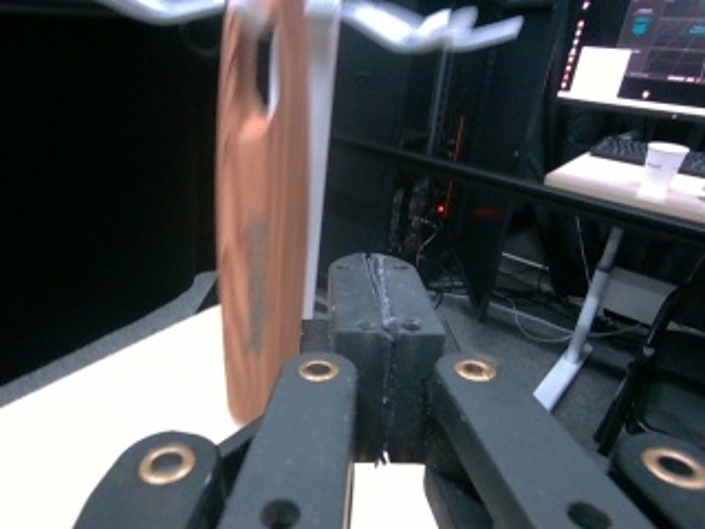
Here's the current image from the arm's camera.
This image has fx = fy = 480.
The depth of point (x=492, y=318) is 6 feet.
Along the camera's viewing axis, point (x=40, y=247) is 4 feet out.
In camera coordinates, point (x=360, y=223) has a depth of 6 feet.
Judging by eye, point (x=157, y=133) is 5 feet from the camera.
Looking through the camera, point (x=699, y=38) is about 4 feet away.
Relative to the camera, point (x=190, y=71) sits at a depth of 5 feet.
Measured point to point, point (x=40, y=247) and point (x=190, y=71) are 2 feet apart.
The straight-line distance between point (x=360, y=223) and point (x=558, y=29) is 3 feet.
